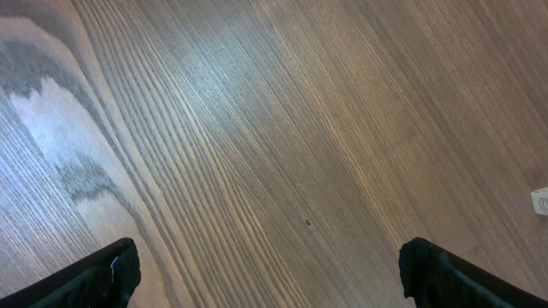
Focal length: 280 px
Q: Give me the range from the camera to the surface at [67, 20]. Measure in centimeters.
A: approx. 29.2 centimeters
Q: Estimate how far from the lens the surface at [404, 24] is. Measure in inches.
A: approx. 14.1 inches
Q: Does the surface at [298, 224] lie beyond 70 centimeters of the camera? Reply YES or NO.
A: NO
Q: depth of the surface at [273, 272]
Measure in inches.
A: approx. 12.1 inches
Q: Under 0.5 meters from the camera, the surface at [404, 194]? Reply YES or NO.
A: YES
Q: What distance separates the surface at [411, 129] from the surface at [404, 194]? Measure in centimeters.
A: approx. 8.2 centimeters
